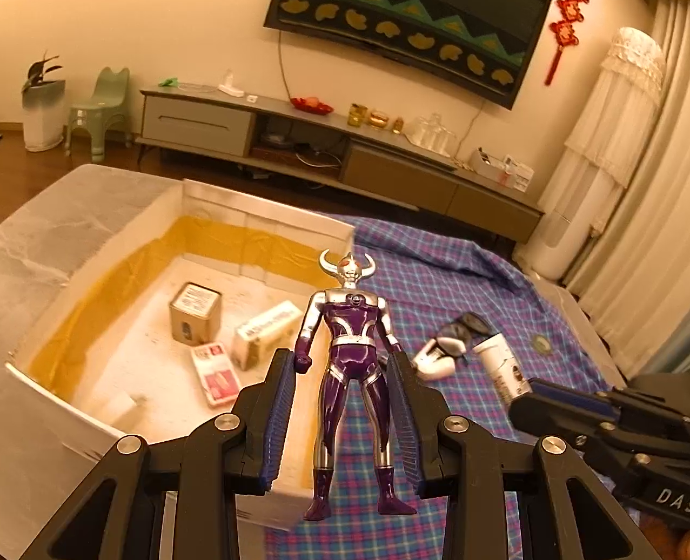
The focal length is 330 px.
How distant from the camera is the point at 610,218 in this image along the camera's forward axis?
1.571 m

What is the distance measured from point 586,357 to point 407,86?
167.6cm

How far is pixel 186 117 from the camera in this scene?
1399 millimetres

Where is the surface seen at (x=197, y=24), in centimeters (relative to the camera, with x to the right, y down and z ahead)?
(-83.1, -144.8, 134.0)

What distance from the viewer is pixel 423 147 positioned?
1.681 metres

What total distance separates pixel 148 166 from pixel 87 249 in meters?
1.500

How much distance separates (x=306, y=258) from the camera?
0.428 m

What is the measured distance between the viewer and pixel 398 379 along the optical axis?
97 mm

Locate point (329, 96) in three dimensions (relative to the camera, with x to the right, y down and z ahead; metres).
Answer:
(-0.082, -1.033, 1.679)

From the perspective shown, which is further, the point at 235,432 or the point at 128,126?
the point at 128,126

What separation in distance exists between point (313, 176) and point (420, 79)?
84.8cm

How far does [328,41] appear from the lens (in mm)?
1478

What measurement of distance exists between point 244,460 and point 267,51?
197.5 centimetres

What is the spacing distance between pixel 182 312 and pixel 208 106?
1.460 m

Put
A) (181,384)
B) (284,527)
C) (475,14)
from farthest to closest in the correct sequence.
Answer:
(475,14)
(181,384)
(284,527)

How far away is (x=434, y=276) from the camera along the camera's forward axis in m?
0.613

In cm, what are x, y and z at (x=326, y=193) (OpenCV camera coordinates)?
(-10.5, -49.8, 187.0)

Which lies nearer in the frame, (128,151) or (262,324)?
(262,324)

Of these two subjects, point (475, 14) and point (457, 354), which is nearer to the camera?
point (457, 354)

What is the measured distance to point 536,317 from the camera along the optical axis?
60.0 cm

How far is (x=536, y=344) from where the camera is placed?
0.539 m

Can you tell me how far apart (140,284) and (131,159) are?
69.61 inches

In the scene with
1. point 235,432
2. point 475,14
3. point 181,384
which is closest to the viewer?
point 235,432
